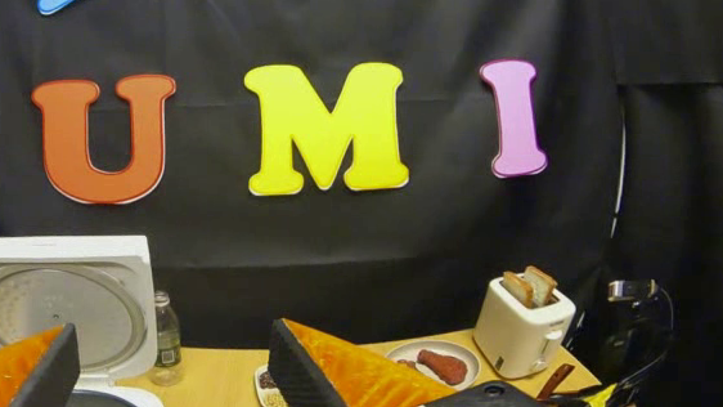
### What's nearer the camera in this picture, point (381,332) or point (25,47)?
Point (25,47)

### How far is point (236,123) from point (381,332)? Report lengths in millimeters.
599mm

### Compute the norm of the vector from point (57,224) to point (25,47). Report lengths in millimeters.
437mm

